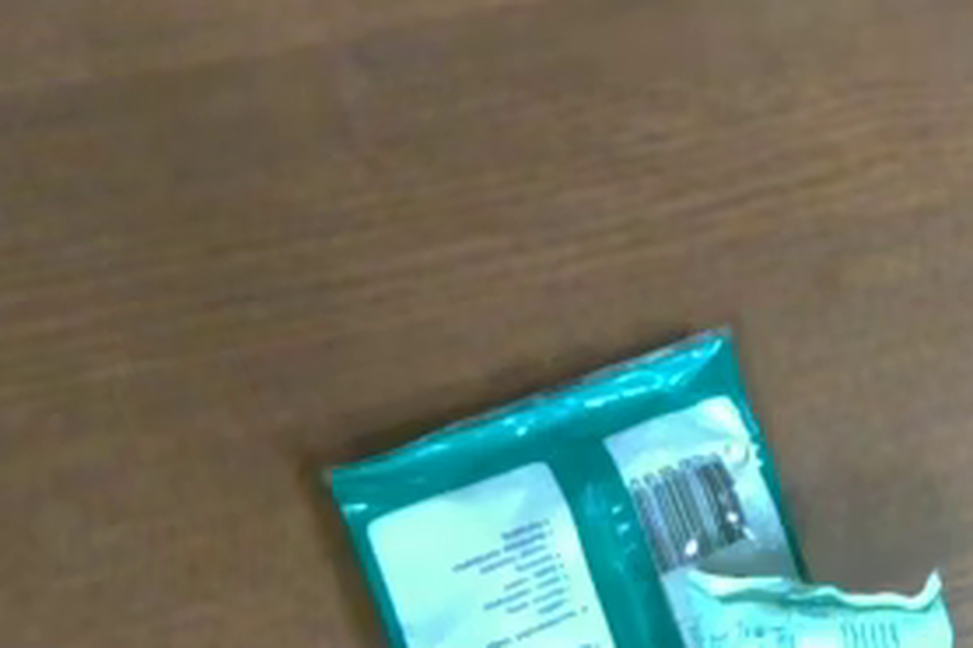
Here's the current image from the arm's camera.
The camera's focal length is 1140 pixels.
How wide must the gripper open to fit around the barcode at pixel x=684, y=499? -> About 0.032 m
